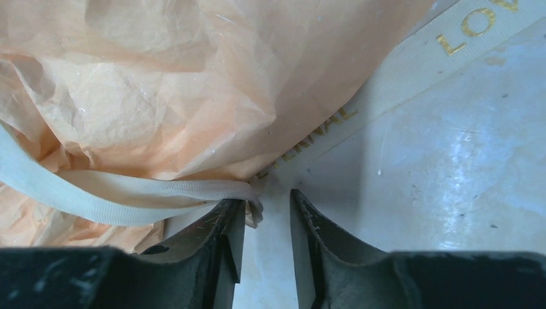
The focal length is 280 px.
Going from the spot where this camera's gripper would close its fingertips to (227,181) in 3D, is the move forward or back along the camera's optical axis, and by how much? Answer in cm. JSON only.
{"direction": "back", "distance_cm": 2.1}

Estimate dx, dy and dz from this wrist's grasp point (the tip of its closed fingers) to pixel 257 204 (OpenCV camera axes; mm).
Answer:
(-4, 5, 0)

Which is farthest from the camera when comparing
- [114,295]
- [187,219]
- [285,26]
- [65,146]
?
[187,219]

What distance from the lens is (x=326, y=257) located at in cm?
6.6

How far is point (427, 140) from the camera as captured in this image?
127 mm

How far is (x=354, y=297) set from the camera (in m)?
0.044

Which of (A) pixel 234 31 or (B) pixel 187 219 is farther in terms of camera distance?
(B) pixel 187 219

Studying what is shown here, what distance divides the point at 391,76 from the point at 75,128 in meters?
0.142

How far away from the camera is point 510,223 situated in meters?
0.119

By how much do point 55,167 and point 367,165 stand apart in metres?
0.146

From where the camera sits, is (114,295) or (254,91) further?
(254,91)

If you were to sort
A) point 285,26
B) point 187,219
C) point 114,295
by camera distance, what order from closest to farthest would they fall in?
1. point 114,295
2. point 285,26
3. point 187,219

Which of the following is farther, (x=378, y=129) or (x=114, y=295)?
(x=378, y=129)

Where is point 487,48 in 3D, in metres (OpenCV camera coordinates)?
(0.090, -0.045, 0.116)

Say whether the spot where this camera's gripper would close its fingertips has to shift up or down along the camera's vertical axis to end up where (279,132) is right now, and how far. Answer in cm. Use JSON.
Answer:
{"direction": "up", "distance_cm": 3.1}

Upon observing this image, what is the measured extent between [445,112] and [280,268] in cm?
11.7

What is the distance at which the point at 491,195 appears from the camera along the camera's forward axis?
0.120 meters

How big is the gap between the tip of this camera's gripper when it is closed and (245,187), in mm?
18

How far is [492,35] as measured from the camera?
0.115 meters

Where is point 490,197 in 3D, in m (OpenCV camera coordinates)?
(0.095, 0.018, 0.120)

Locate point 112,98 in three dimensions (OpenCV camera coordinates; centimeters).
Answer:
(-6.6, -2.4, 11.4)

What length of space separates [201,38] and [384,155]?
97 mm

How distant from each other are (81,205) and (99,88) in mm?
51

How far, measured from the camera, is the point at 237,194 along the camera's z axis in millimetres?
131

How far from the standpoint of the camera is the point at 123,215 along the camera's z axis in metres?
0.119

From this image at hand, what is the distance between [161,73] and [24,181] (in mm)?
77

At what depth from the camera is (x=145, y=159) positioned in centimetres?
12.8
